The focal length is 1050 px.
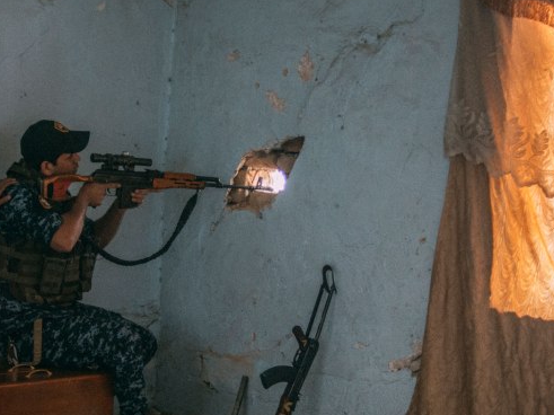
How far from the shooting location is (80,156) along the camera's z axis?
522cm

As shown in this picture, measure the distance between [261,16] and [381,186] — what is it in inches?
44.2

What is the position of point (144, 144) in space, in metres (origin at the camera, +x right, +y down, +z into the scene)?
(-0.69, -0.33, 5.55)

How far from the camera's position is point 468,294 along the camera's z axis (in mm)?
4254

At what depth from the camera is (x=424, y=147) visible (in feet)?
14.8

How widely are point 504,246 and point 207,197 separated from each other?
1826 mm

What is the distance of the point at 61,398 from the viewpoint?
4470 millimetres

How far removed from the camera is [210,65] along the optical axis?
5.42m

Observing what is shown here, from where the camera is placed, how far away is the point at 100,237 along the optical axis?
495 centimetres

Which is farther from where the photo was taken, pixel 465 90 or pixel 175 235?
pixel 175 235

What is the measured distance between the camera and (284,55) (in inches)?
199

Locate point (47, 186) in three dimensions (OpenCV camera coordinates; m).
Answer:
(-0.97, -0.09, 4.46)

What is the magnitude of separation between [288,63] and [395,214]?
95 cm

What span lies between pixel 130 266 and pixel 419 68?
75.8 inches

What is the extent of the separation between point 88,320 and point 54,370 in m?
0.27

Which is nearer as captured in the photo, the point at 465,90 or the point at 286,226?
the point at 465,90

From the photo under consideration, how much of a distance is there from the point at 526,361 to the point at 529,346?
59 millimetres

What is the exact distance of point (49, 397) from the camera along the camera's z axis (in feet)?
14.5

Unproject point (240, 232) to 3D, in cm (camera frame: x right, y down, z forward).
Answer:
(-18, 13, 524)

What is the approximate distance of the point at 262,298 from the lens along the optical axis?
513cm

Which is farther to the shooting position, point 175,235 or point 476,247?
point 175,235
